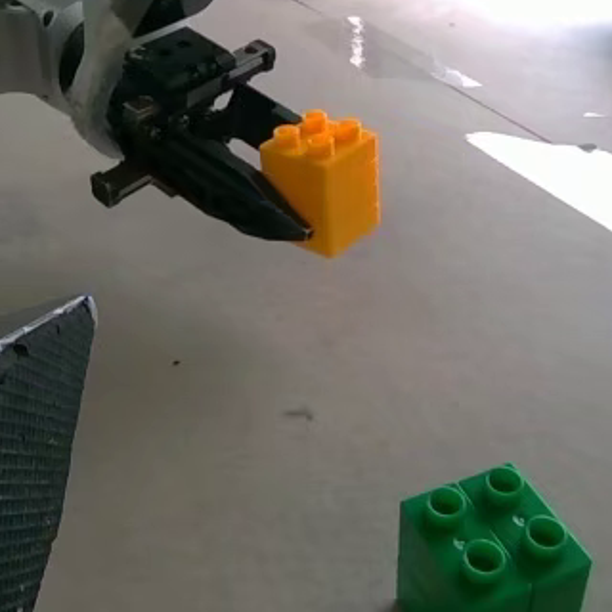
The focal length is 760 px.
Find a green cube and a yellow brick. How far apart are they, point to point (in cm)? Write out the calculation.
Green cube: pixel (494, 570), depth: about 16.0 cm
Yellow brick: pixel (320, 163), depth: about 26.3 cm
Difference in the image plane: about 10.2 cm
Depth difference = 26.3 - 16.0 = 10.3 cm
Total distance = sqrt(difference in the image plane^2 + depth difference^2) = sqrt(10.2^2 + 10.3^2) = 14.5 cm
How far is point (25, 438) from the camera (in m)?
0.079
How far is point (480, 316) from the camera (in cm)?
29.1
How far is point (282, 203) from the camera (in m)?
0.278
